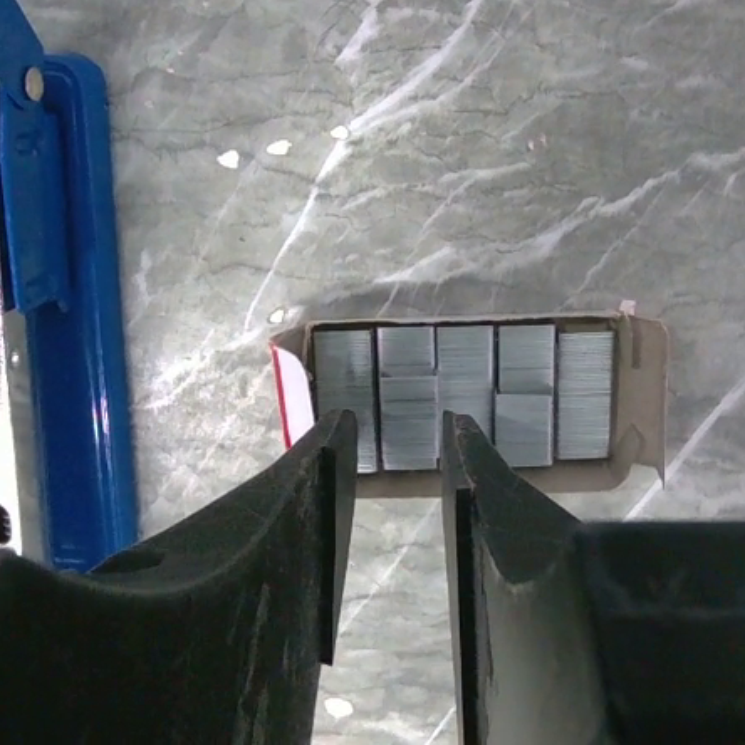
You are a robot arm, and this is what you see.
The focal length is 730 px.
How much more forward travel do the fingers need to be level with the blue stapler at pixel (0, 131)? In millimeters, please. It's 26 millimeters.
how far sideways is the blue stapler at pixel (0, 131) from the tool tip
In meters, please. Looks like 0.068 meters to the left.
